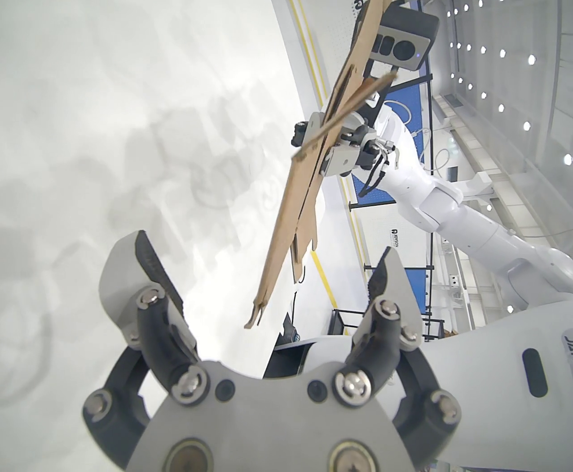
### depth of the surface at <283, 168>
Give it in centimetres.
48.7

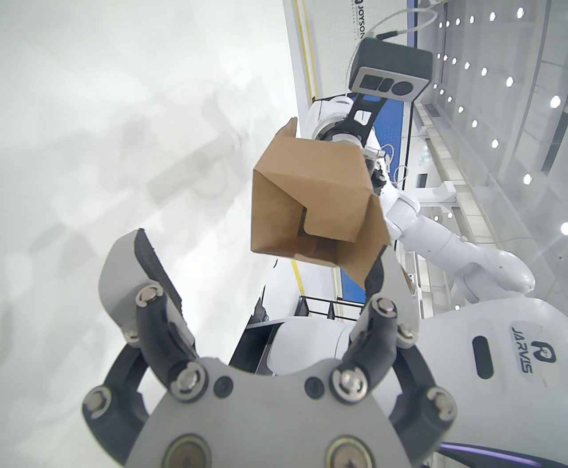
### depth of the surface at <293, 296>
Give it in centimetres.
242.1

